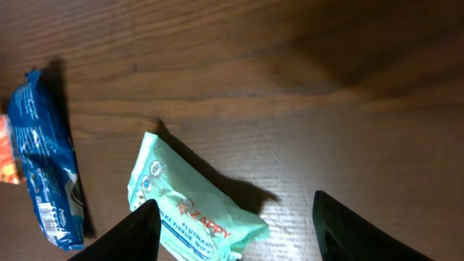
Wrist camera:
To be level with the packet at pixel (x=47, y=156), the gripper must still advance 13 centimetres.
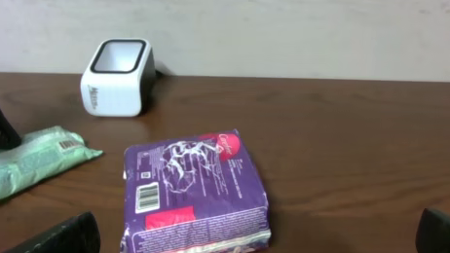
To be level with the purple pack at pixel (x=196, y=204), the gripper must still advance 12 centimetres.
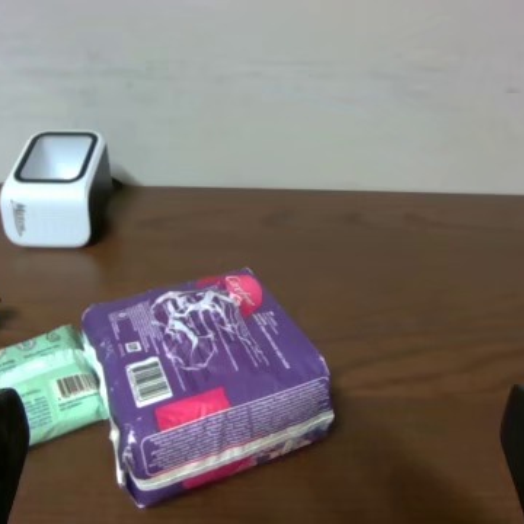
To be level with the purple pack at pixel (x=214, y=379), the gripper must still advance 13 centimetres.
